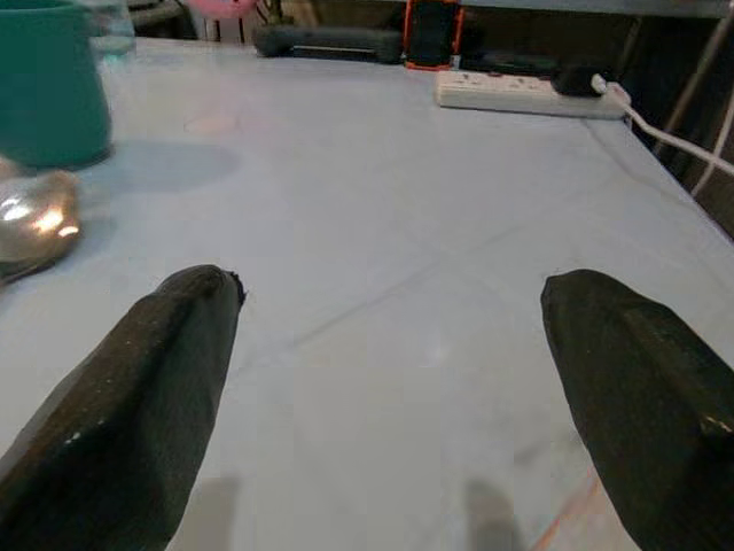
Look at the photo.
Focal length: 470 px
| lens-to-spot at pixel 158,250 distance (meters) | 0.250 |
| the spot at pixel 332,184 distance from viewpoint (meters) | 0.327 |
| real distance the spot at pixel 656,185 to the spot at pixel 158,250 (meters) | 0.349 |
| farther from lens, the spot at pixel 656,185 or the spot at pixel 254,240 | spot at pixel 656,185 |
